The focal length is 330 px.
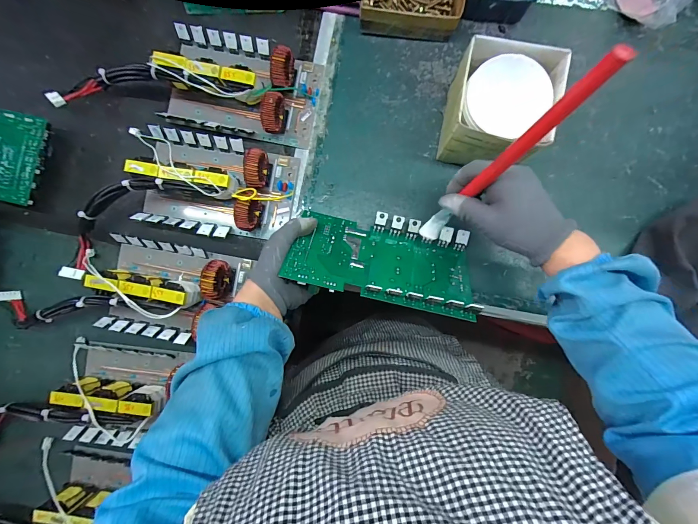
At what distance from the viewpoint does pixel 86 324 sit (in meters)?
0.48

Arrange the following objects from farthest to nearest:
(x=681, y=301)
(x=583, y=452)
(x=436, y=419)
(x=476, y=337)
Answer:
(x=476, y=337) > (x=681, y=301) > (x=436, y=419) > (x=583, y=452)

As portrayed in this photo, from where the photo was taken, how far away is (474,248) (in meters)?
0.45

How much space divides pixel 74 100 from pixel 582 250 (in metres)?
0.70

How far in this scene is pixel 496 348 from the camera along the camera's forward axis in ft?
3.99

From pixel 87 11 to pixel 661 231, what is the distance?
92.1cm

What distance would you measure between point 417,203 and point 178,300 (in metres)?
0.35

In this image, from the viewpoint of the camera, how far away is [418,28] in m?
0.45

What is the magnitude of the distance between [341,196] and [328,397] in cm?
27.1

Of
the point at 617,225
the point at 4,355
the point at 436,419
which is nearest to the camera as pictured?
the point at 436,419

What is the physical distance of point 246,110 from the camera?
485 mm

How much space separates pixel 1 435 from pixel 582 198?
925mm

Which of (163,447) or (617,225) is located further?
(617,225)

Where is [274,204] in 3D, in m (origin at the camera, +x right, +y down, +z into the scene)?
(-0.108, -0.084, 0.474)

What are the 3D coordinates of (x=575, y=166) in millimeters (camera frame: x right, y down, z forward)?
(319, -135, 460)

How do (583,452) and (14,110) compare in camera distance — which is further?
(14,110)

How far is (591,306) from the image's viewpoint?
11.15 inches

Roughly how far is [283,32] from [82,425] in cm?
64.8

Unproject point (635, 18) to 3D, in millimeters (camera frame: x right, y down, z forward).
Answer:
(400, -339, 455)

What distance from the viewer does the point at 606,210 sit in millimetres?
461

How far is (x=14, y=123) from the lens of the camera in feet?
1.55

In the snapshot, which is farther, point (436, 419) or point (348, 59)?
point (348, 59)

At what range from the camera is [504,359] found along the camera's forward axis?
47.63 inches
